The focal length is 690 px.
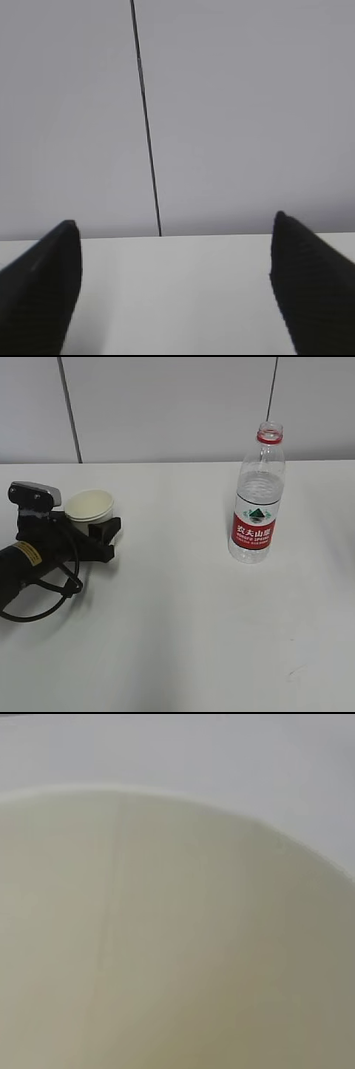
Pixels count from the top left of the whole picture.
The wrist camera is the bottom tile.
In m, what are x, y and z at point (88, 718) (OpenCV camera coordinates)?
(-0.048, -0.095, 0.373)

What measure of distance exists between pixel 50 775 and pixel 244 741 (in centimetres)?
11.8

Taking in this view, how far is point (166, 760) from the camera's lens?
0.348 meters

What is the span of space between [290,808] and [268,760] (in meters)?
0.048

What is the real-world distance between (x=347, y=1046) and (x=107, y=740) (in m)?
0.278

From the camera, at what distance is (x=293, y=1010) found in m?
0.116

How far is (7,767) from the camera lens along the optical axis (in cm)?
31.5

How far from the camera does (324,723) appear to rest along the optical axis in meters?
0.417

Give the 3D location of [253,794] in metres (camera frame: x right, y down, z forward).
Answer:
(0.036, -0.046, 0.333)

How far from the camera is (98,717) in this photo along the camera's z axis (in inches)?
14.82

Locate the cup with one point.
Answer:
[108, 995]

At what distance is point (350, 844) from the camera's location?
310 millimetres

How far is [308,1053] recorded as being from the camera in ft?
0.361

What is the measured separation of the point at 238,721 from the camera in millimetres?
400
